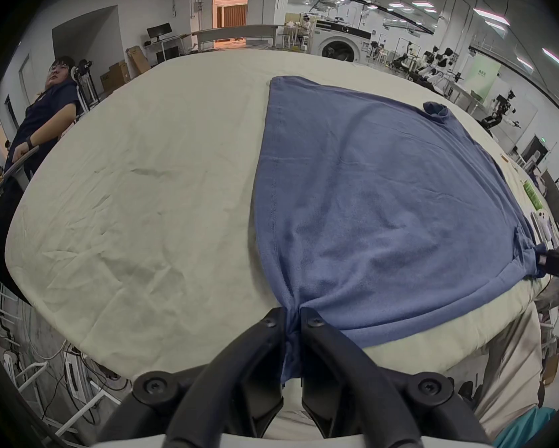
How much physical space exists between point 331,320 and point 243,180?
0.517 feet

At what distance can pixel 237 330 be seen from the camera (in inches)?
5.04

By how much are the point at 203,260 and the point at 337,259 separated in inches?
4.61

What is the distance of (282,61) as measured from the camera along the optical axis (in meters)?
0.504

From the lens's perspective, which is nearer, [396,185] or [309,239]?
[309,239]

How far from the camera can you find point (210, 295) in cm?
13.9

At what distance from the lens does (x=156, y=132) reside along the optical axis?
23.0 centimetres

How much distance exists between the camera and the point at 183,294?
0.445 feet

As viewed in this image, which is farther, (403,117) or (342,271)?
(403,117)

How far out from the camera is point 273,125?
247 mm

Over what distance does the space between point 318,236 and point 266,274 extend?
6.1cm

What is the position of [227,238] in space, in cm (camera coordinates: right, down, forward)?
(-4.6, 1.2, 16.3)

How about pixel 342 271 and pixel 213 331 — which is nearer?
pixel 213 331

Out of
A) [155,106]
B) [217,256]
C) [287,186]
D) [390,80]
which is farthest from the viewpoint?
[390,80]

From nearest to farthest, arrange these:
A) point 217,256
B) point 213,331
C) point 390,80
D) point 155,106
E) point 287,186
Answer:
point 213,331, point 217,256, point 287,186, point 155,106, point 390,80

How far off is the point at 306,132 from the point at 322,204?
0.124 metres

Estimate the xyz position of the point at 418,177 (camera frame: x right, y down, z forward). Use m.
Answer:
(0.208, -0.072, 0.227)

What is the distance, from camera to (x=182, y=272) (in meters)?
0.142

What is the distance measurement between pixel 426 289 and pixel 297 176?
0.624 ft

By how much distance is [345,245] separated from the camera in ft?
0.557

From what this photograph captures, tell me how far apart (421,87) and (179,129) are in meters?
1.226

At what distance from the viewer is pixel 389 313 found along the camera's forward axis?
0.141 metres

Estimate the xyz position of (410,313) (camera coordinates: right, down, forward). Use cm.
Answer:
(12.7, 8.7, 14.1)
